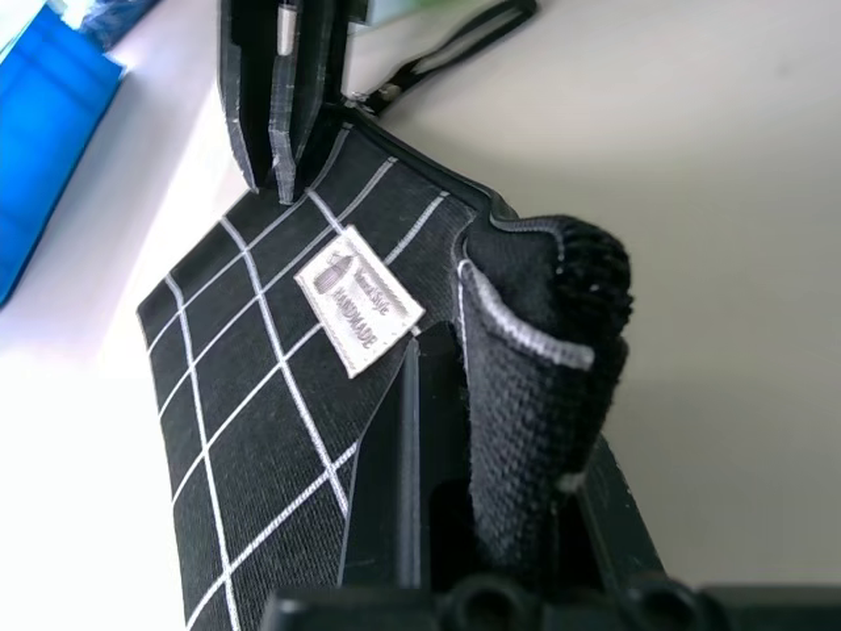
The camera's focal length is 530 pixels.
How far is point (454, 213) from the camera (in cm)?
12.9
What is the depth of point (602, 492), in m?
0.06
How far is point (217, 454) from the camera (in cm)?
13.1
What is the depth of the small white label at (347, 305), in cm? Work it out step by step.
Physical size ~ 2.3 cm
Opposite edges: (323, 326), (388, 271)
Apparent size = sqrt((388 - 323)**2 + (326 - 271)**2) = 85 px
Depth = focal length * physical size / apparent size = 530 * 2.3 / 85 = 14.3 cm
